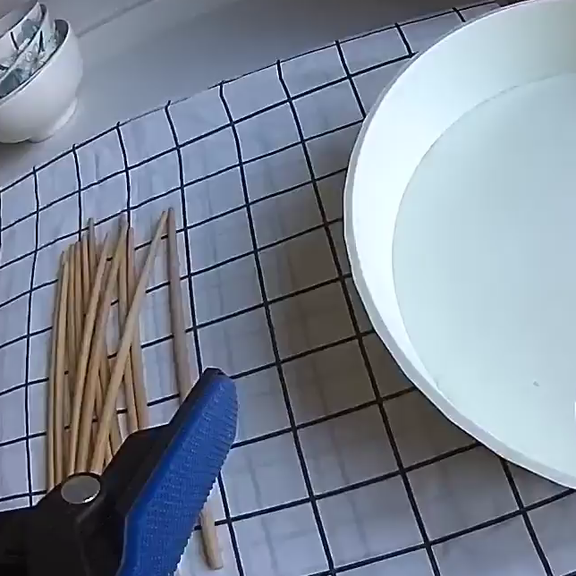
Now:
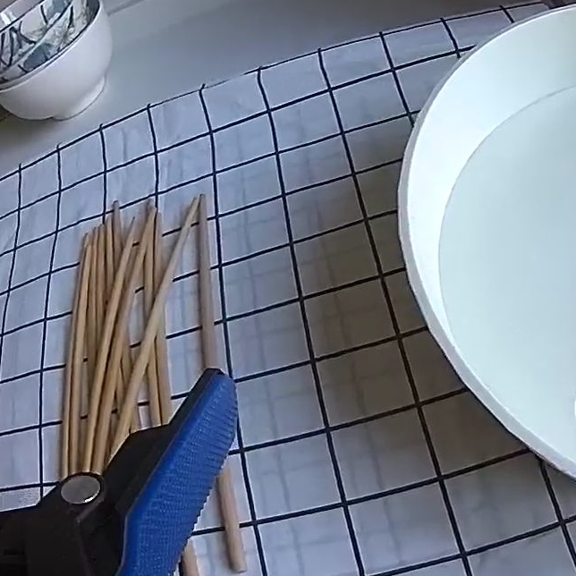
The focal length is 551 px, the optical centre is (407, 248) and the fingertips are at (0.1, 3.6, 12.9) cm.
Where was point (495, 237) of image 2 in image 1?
[446, 235]
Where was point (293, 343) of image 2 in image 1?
[259, 347]
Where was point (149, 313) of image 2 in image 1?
[124, 324]
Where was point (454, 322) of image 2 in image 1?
[409, 320]
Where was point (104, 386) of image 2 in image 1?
[84, 397]
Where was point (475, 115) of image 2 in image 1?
[425, 117]
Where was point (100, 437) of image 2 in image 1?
[82, 446]
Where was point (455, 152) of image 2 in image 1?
[406, 154]
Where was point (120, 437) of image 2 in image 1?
[106, 443]
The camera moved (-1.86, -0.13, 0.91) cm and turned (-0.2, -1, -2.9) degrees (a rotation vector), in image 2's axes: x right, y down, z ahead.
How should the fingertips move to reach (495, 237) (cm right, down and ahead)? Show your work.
Same point in image 1: (446, 235)
Lens distortion: small
Corrected for the turn = (446, 235) rotated by (0.2, 1, 2.9) degrees = (456, 235)
Disparity in x = 456 - 495 = -39 px
Pixels from centre = 456 - 407 = 49 px
Depth = (focal length × move right - pixels from centre × move ahead) / disparity = (551 × (-1.86) - 49 × 0.91) / (-39) = (-1024.86 - 44.59) / (-39) = -1069.45 / (-39) = 27.4 cm
Right of the camera = (x - centre x) × depth / focal length = (495 - 407) × 27.4 / 551 = 4.4 cm
Down from the camera = (y - centre y) × depth / focal length = (237 - 248) × 27.4 / 551 = -0.5 cm
Offset = (right, down, depth) - fingertips = (4.4, -0.5, 27.4) - (0.1, 3.6, 12.9) = (4.3, -4.1, 14.5) cm
Between the fingers? no
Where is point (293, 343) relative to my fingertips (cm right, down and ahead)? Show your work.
Same point in image 1: (259, 347)
Lens distortion: too large to triangulate
Estimated depth ≈ 29.0 cm
Right of the camera = (x - centre x) × depth / focal length = (293 - 407) × 29.0 / 551 = -6.0 cm
Down from the camera = (y - centre y) × depth / focal length = (343 - 248) × 29.0 / 551 = 5.0 cm
Offset = (right, down, depth) - fingertips = (-6.0, 5.0, 29.0) - (0.1, 3.6, 12.9) = (-6.1, 1.4, 16.1) cm
Between the fingers? no
